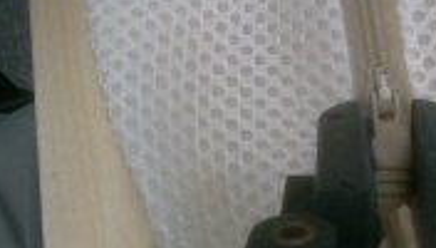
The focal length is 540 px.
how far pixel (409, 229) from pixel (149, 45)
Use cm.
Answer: Approximately 7.0 cm.
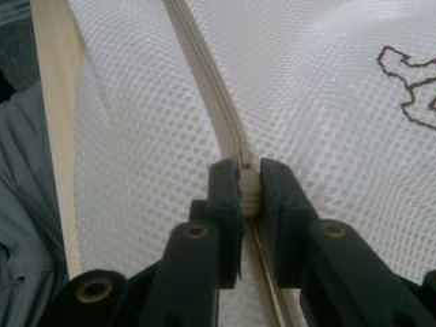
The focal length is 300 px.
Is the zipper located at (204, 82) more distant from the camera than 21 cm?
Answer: Nope.
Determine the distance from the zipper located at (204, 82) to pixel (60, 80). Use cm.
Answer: Approximately 13.3 cm.
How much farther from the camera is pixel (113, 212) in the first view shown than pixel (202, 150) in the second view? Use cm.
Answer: 5.6 cm.
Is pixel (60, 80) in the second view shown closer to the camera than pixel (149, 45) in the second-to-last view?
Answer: Nope.
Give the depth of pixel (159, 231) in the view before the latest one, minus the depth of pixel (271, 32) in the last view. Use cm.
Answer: -6.8 cm.
